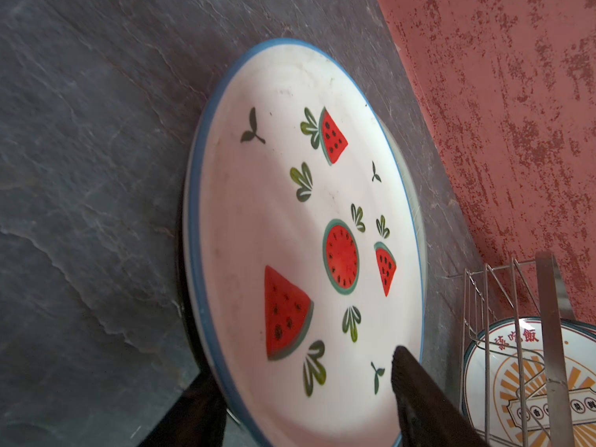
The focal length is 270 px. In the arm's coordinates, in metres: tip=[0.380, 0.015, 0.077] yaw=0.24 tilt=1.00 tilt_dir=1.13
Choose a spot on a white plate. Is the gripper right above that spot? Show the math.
White plate: at (263, 211)
Going straight down, the gripper lands at: (263, 351)
Gap right in the picture ~ 0.001 m
Gap up in the picture ~ 0.058 m
Picture right, in the arm's axes = (cos(yaw), sin(yaw)) = (cos(0.24), sin(0.24)) = (0.971, 0.238)
Picture up, in the arm's axes = (-sin(yaw), cos(yaw)) = (-0.238, 0.971)
Move = gap right * picture right + gap up * picture up = 0.001 * (0.971, 0.238) + 0.058 * (-0.238, 0.971) = (-0.013, 0.057) m
Goal = tip + move = (0.380, 0.015) + (-0.013, 0.057) = (0.367, 0.072) m
Length of the move = sqrt((-0.013)**2 + 0.057**2) = 0.058 m
Lined up (within 0.02 m)? 0.058 >= 0.02, so no
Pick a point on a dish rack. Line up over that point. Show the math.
Dish rack: at (552, 305)
Going straight down, the gripper lands at: (263, 351)
Gap right in the picture ~ 0.274 m
Gap up in the picture ~ 0.005 m
Picture right, in the arm's axes = (cos(yaw), sin(yaw)) = (cos(0.24), sin(0.24)) = (0.971, 0.238)
Picture up, in the arm's axes = (-sin(yaw), cos(yaw)) = (-0.238, 0.971)
Move = gap right * picture right + gap up * picture up = 0.274 * (0.971, 0.238) + 0.005 * (-0.238, 0.971) = (0.265, 0.070) m
Goal = tip + move = (0.380, 0.015) + (0.265, 0.070) = (0.645, 0.085) m
Length of the move = sqrt(0.265**2 + 0.070**2) = 0.274 m
Lined up before the move (within 0.02 m)? 0.274 >= 0.02, so no
